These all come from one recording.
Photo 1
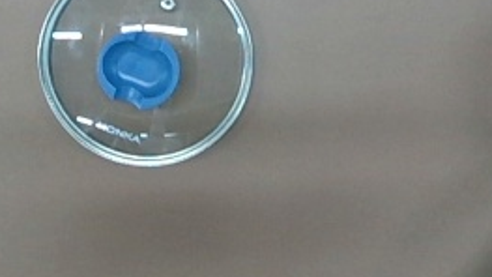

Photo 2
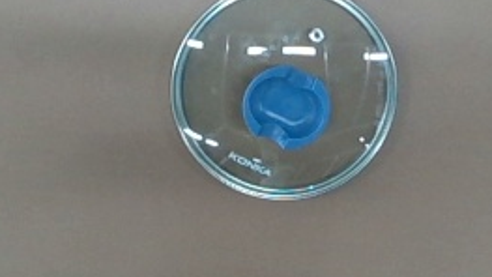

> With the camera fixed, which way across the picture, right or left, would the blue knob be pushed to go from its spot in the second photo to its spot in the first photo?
left
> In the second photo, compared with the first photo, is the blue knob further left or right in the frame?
right
